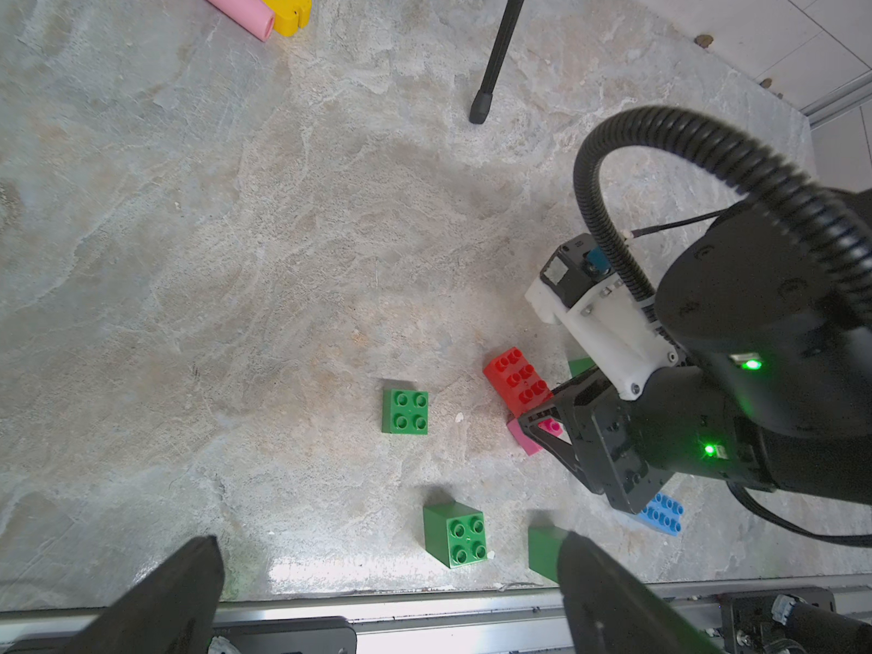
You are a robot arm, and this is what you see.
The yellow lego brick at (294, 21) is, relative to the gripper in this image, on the left.
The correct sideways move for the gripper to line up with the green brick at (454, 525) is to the right.
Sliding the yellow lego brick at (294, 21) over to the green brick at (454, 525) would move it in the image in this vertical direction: down.
